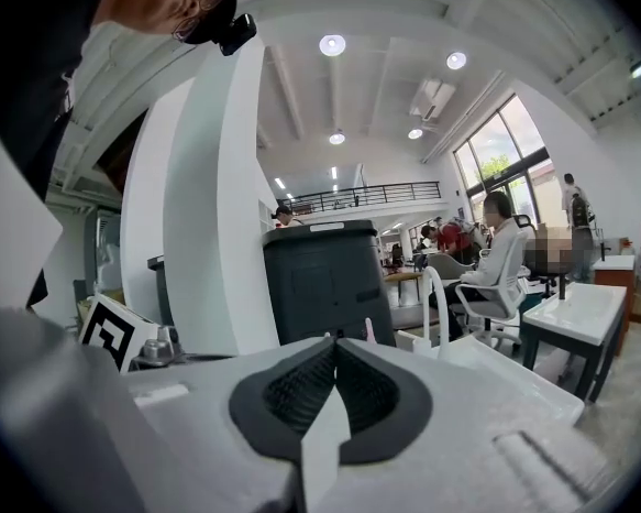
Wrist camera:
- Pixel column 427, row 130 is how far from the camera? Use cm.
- Somewhere near 494.0cm.
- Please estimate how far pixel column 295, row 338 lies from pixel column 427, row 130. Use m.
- About 8.130m apart.
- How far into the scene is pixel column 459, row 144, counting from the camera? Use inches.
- 167.7in.
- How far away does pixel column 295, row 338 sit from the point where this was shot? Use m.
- The camera is 0.653m from pixel column 295, row 338.
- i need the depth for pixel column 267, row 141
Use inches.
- Roughly 225.1in from the viewpoint.
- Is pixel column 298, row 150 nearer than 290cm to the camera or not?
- Nope
